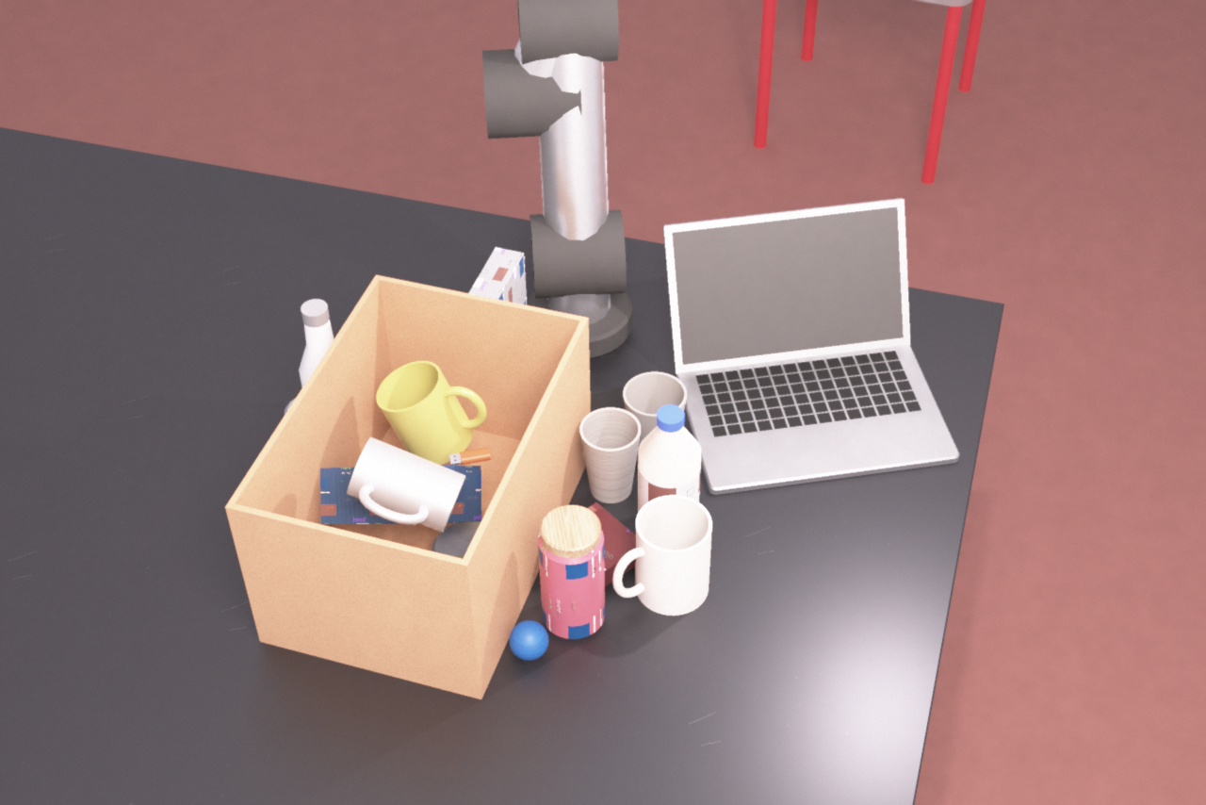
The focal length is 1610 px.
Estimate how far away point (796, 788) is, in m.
1.633
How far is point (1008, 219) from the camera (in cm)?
340.5
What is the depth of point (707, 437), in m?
1.974
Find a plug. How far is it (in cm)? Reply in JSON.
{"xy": [470, 456], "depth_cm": 179.5}
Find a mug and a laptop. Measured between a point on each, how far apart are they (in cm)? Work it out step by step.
Mug: pixel (404, 486), depth: about 169.0 cm
Laptop: pixel (800, 347), depth: about 207.1 cm
Gap in the image plane: about 48.8 cm
Depth gap = 207.1 - 169.0 = 38.1 cm
Distance = sqrt(gap in the image plane^2 + depth gap^2) = sqrt(48.8^2 + 38.1^2) = 61.9 cm
